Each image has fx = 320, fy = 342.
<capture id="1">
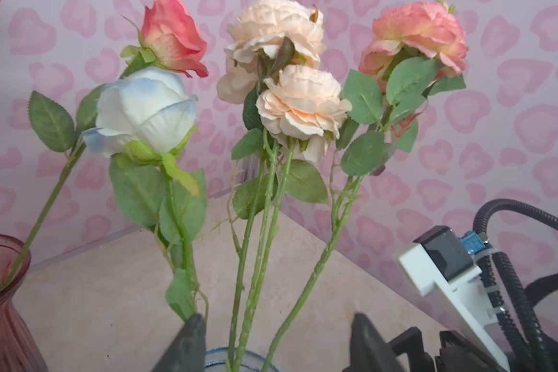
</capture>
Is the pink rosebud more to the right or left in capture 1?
left

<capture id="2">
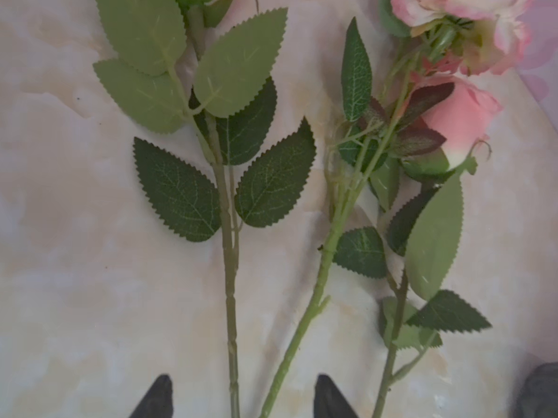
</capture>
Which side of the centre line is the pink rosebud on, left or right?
right

